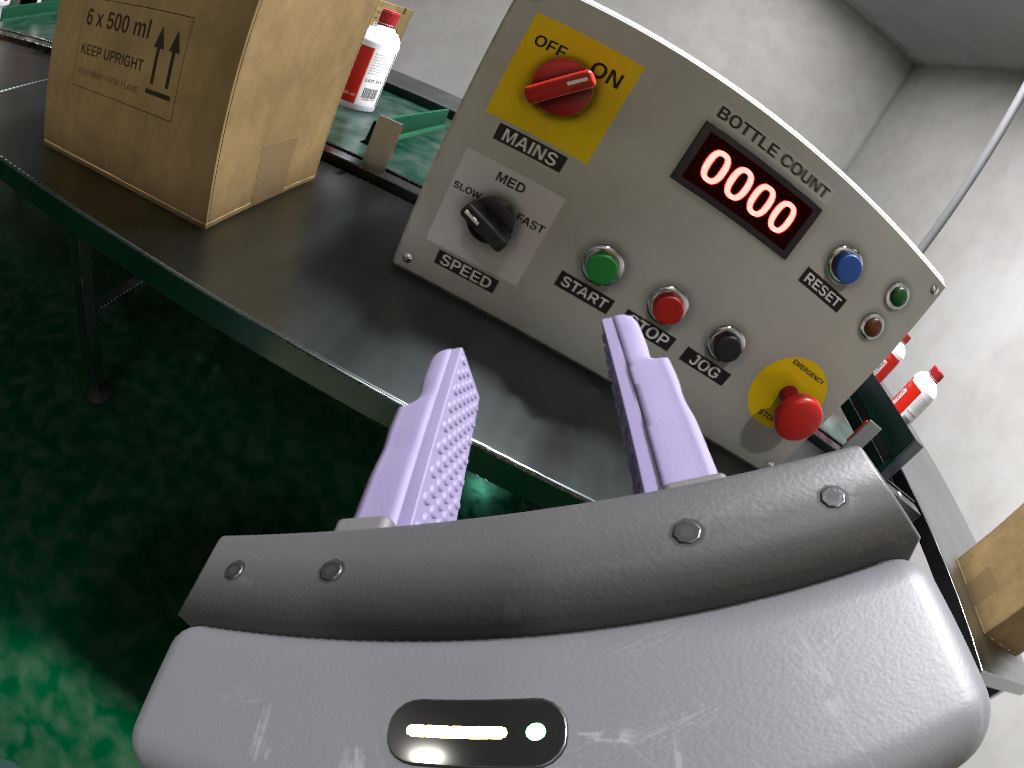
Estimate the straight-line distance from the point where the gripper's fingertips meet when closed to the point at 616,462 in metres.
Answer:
0.186

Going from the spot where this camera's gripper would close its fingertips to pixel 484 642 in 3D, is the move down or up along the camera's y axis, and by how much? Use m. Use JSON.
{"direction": "down", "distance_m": 0.038}

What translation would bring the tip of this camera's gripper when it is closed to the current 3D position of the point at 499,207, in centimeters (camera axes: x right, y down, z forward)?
(-1.6, -10.9, 15.5)

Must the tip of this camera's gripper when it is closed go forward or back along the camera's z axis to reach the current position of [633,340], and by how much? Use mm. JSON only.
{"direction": "back", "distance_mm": 26}

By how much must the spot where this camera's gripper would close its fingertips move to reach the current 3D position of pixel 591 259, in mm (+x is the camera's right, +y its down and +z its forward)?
(45, -76, 161)

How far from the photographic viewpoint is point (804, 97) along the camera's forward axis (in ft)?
10.843

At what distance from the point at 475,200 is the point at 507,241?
3.5 cm

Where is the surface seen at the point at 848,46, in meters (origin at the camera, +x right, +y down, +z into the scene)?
(3.061, -3.070, 2.888)

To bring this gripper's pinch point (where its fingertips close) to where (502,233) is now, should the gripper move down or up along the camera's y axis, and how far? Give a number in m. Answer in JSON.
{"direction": "up", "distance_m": 0.090}

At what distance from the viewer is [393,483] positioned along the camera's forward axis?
3.91 inches

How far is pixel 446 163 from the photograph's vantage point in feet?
1.003

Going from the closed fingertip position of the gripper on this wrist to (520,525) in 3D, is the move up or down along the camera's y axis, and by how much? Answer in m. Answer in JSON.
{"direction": "down", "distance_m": 0.027}

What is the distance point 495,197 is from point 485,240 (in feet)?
0.105

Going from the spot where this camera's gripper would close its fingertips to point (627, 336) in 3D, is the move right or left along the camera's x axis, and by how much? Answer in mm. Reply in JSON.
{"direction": "right", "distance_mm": 23}

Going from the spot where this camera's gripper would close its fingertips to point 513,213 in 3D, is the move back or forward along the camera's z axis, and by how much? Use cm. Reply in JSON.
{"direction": "forward", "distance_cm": 15.9}

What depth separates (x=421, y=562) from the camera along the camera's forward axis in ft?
0.207

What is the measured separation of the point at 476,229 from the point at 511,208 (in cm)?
3.0

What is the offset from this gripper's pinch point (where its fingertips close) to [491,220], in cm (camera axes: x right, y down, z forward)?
(-2.1, -9.9, 15.1)

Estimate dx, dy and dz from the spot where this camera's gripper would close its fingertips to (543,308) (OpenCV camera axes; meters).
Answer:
(0.015, -0.048, 0.201)

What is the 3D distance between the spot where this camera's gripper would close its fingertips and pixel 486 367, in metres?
0.176
